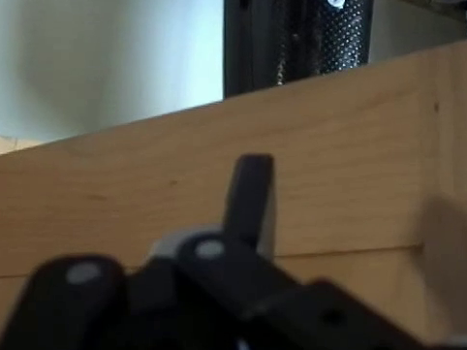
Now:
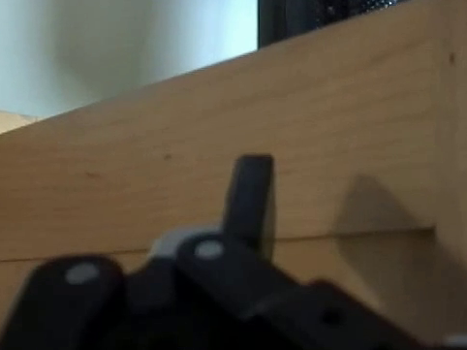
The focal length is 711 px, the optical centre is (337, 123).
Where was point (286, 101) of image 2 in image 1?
[277, 135]
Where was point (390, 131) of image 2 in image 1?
[370, 163]
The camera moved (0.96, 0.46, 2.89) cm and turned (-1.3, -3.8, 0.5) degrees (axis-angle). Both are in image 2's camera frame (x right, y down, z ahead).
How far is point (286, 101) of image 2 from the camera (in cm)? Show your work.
Same point in image 1: (277, 135)
Lens distortion: small
Without the rotation = (277, 135) rotated by (1.3, 3.8, -0.5) degrees = (324, 119)
Disparity in x = 324 - 286 = 38 px
Pixels from centre = 324 - 337 = -13 px
Depth = (focal length * move right - pixels from centre * move ahead) / disparity = (711 * 0.96 - (-13) * 2.89) / 38 = (682.56 - (-37.57)) / 38 = 720.13 / 38 = 19.0 cm
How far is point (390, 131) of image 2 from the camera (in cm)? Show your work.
Same point in image 1: (370, 163)
Lens distortion: small
Without the rotation = (370, 163) rotated by (1.3, 3.8, -0.5) degrees = (418, 147)
Disparity in x = 418 - 390 = 28 px
Pixels from centre = 418 - 337 = 81 px
Depth = (focal length * move right - pixels from centre * move ahead) / disparity = (711 * 0.96 - 81 * 2.89) / 28 = (682.56 - 234.09) / 28 = 448.47 / 28 = 16.0 cm
